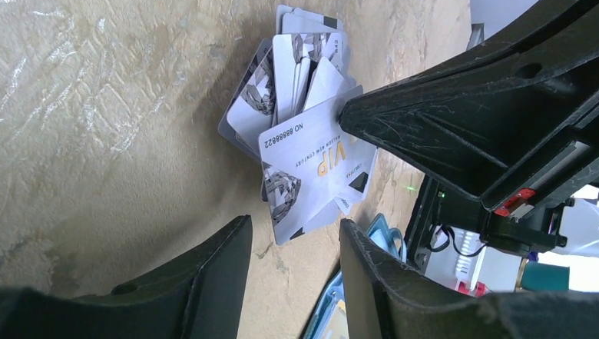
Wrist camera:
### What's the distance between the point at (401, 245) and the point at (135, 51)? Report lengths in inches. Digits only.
10.4

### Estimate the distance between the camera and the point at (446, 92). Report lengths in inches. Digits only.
5.5

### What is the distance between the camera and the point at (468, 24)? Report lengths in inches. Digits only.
19.1

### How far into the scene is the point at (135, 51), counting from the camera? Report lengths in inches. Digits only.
4.5

